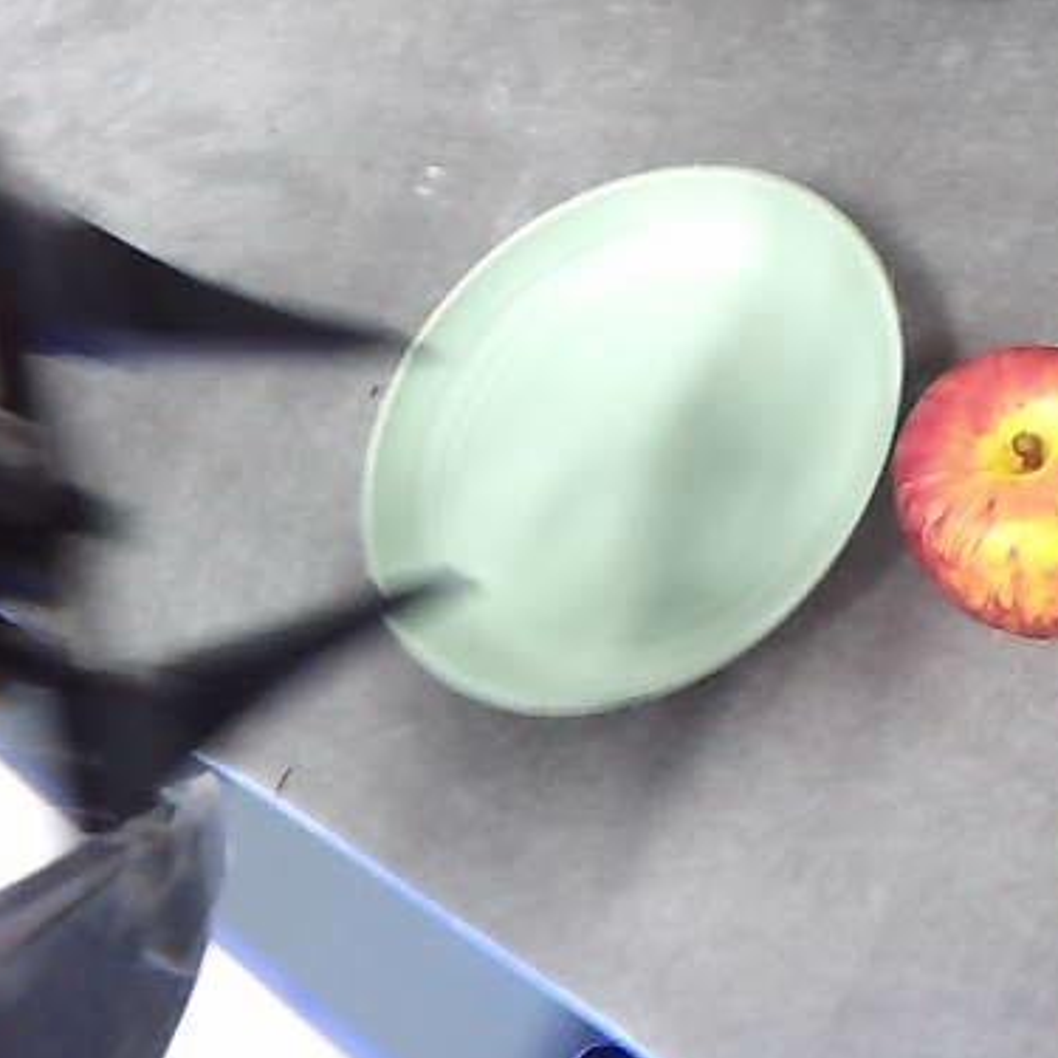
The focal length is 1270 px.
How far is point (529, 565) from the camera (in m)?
0.445
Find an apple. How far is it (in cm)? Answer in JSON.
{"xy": [1034, 478], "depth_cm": 31.1}
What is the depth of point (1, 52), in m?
0.748
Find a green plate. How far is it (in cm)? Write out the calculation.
Pixel: (633, 430)
Edge pixels: (416, 655), (849, 223)
Apparent size = sqrt((849 - 416)^2 + (655 - 223)^2) = 612 px
Real size: about 20.2 cm
Distance from the camera = focal length * real size / apparent size = 1270 * 20.2 / 612 = 41.9 cm
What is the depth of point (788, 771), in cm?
37.7
